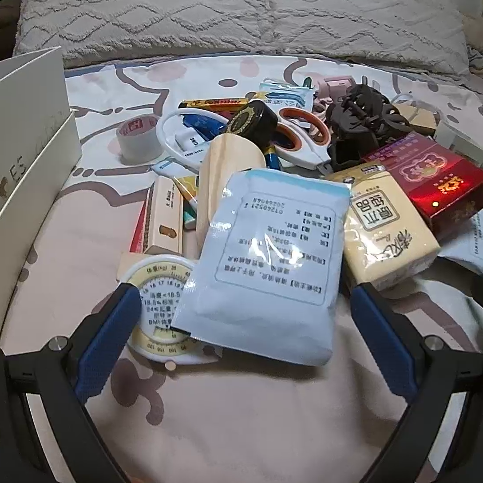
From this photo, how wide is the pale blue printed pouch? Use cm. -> 6.3 cm
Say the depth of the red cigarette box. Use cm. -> 13.2 cm
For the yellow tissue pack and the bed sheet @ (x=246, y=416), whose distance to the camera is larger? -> the yellow tissue pack
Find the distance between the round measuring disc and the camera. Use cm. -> 11.7 cm
